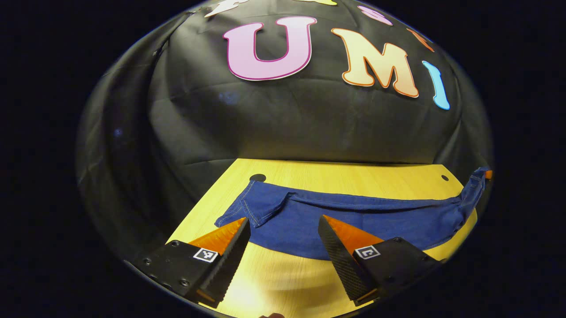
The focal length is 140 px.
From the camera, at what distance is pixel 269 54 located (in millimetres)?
117

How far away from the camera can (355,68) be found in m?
0.11

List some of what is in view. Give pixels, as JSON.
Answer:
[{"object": "yellow wooden table", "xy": [353, 174]}, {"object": "jeans", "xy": [353, 221]}]
